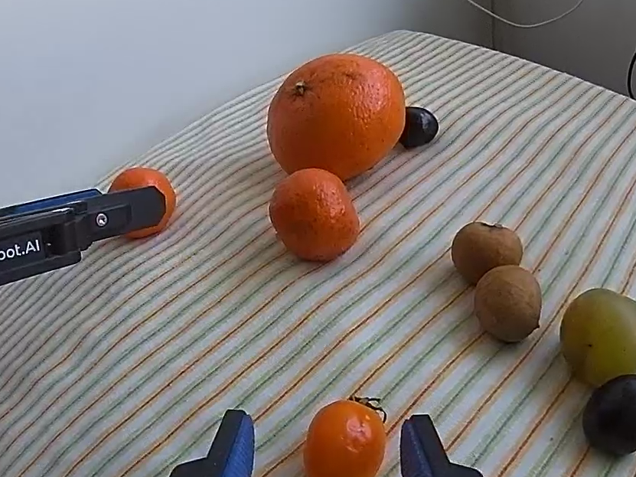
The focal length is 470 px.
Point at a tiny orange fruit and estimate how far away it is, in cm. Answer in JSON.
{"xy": [344, 446], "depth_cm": 12.6}
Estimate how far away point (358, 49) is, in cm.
35.3
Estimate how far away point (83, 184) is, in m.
0.297
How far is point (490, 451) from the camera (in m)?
0.133
